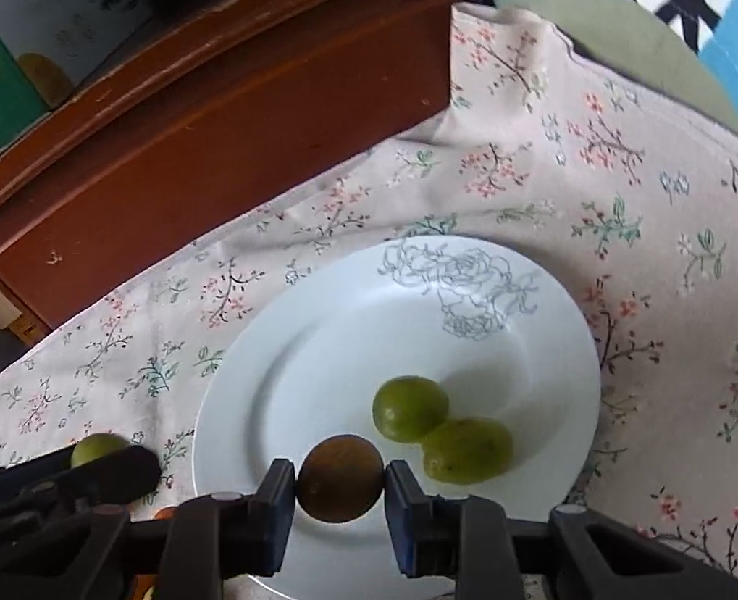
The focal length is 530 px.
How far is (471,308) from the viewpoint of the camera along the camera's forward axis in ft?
0.902

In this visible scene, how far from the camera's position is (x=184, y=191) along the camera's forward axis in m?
0.386

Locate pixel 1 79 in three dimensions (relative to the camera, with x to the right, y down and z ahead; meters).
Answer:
(-0.241, -0.155, 0.278)

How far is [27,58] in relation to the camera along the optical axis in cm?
28.6

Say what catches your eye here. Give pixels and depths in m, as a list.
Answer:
- round brownish fruit (342, 479): 0.133 m

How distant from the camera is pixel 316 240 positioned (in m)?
0.362

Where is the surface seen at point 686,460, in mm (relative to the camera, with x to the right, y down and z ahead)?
(128, 61, 182)

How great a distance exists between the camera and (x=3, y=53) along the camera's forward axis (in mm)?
267

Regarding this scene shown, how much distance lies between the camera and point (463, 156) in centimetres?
36.0

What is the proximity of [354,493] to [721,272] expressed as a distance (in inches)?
7.40

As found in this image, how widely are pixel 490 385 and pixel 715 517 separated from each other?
11.8 centimetres

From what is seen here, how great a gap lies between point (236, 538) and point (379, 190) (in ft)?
1.030

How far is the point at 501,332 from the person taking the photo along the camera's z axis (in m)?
0.258

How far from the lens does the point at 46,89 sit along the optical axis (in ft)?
0.987

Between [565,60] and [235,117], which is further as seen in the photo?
[235,117]

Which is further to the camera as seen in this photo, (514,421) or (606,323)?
(606,323)

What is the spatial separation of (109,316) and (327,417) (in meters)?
0.252

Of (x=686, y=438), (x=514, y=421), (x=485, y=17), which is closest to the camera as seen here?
(x=686, y=438)
